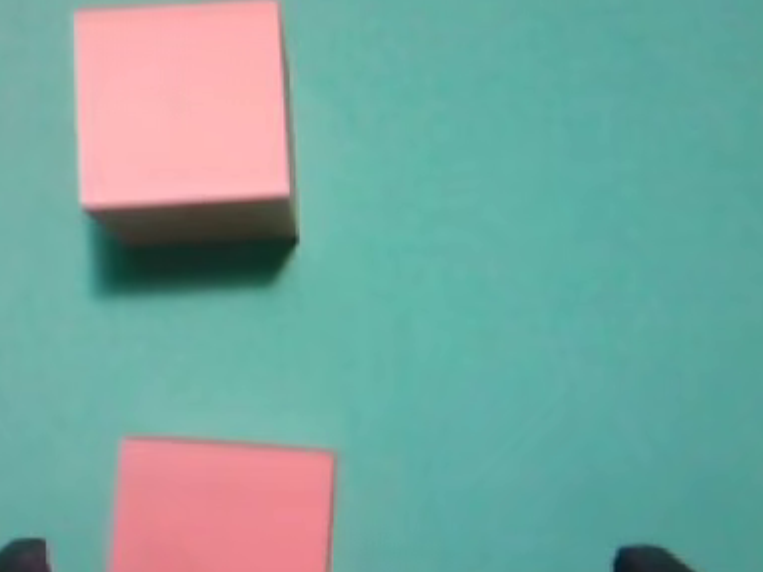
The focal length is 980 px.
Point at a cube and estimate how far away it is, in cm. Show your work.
Location: (220, 537)
Endpoints: (113, 547), (328, 565)
Apparent size = √((328 - 113)² + (565 - 547)²) = 216 px
Real size ≈ 2.9 cm
Depth = focal length · real size / apparent size = 980 · 2.9 / 216 = 13.2 cm
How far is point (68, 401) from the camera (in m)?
0.17
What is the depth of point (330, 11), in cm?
18.0
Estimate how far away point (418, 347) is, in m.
0.17
